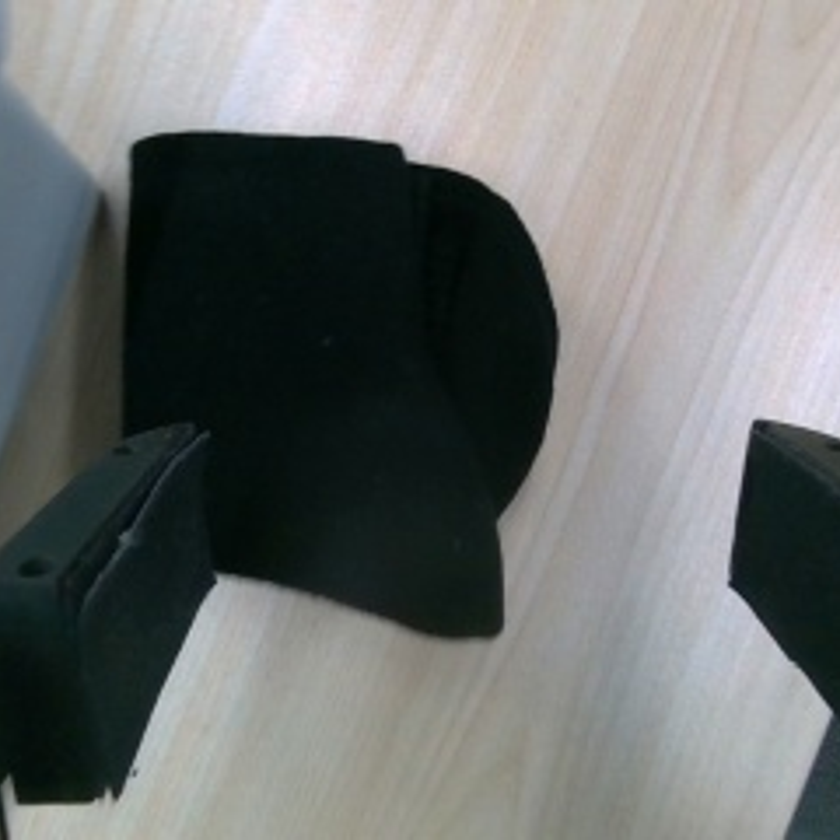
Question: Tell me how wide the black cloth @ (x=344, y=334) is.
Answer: 0.096 m

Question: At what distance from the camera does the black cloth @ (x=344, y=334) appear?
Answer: 0.171 m

